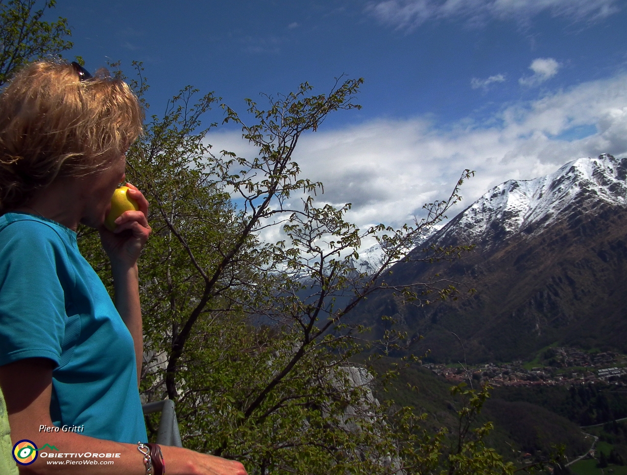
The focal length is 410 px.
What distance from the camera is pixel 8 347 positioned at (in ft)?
3.33

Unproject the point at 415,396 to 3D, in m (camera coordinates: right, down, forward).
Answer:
(4.21, 6.55, 16.94)

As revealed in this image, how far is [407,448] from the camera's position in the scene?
6715 mm

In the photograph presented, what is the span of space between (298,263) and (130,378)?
5216 millimetres

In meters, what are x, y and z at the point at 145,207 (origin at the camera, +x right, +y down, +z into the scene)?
(-0.91, -0.16, 2.22)

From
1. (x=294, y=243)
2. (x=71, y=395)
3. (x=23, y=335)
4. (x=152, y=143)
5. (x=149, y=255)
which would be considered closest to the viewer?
(x=23, y=335)

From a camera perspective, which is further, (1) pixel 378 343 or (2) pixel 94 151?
(1) pixel 378 343

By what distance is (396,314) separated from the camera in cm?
938

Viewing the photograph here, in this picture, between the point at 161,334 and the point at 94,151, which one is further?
the point at 161,334

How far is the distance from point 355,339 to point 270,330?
1967 millimetres

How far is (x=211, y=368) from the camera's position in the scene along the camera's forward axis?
7648 mm

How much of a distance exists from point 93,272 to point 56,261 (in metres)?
0.20

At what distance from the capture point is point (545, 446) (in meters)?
8.60

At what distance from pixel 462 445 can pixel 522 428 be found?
71871mm

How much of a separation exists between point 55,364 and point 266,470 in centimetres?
671

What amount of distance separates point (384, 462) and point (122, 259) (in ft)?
21.0

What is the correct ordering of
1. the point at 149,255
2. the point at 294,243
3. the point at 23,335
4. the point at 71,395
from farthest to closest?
1. the point at 149,255
2. the point at 294,243
3. the point at 71,395
4. the point at 23,335

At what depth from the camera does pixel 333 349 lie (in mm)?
7430

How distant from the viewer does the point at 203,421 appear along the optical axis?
21.4 ft

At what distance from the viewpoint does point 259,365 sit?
7816 mm

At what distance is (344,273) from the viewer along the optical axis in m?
6.75

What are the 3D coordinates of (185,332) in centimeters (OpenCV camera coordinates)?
(-225, 167, 722)
